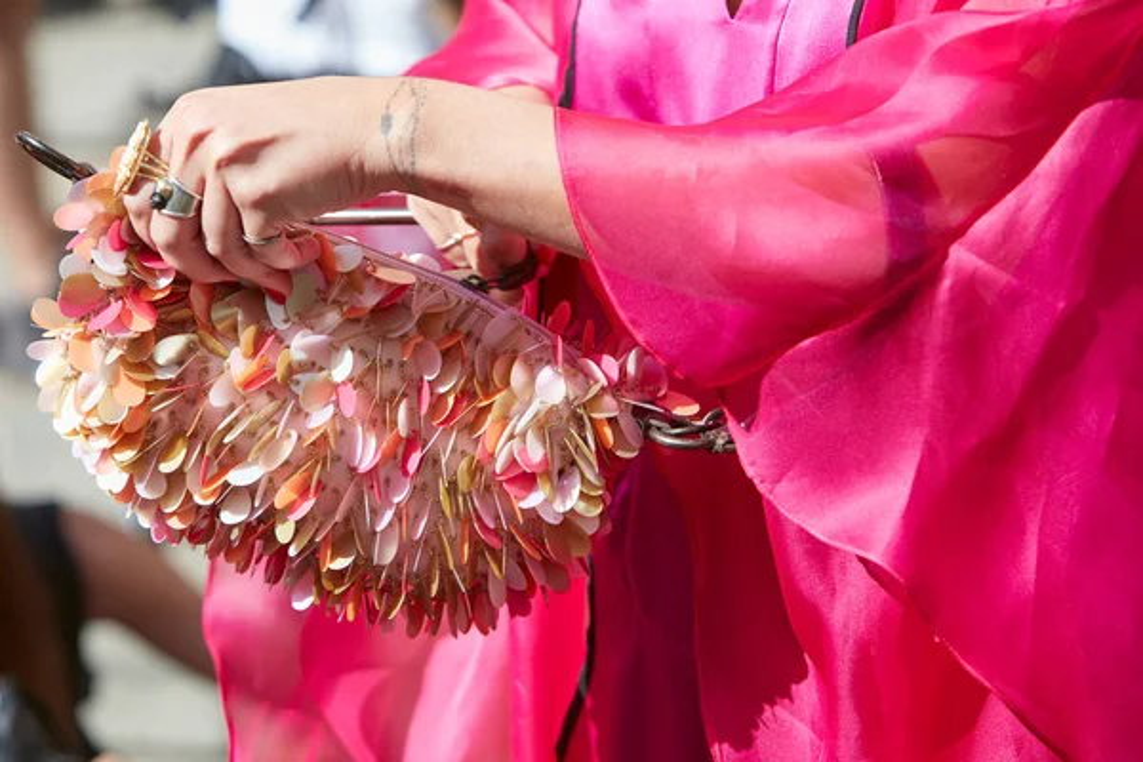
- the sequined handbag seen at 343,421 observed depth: 918 millimeters.
